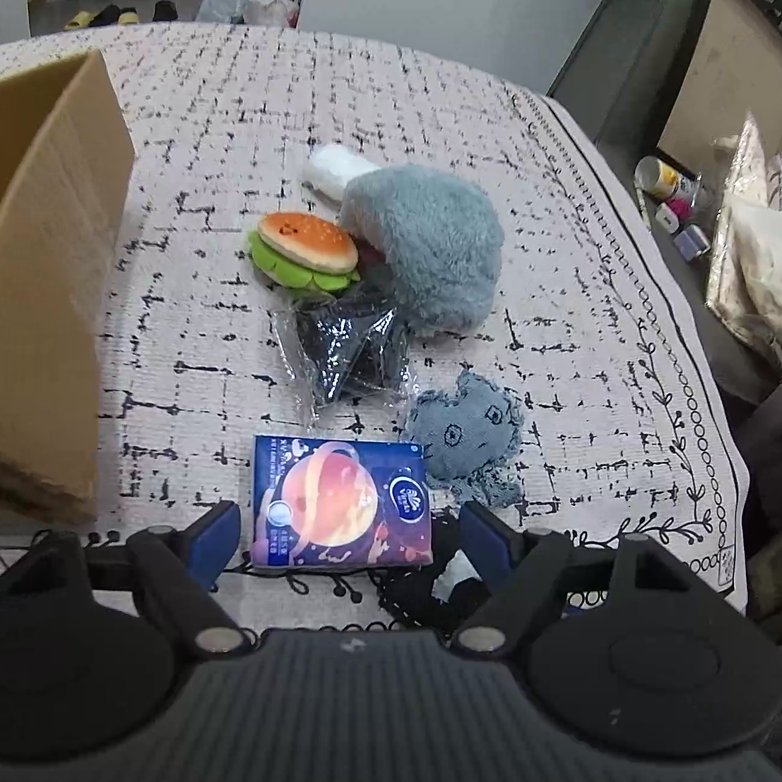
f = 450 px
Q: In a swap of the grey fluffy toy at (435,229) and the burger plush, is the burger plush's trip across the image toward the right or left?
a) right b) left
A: a
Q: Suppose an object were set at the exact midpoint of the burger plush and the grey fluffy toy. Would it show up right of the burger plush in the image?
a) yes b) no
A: a
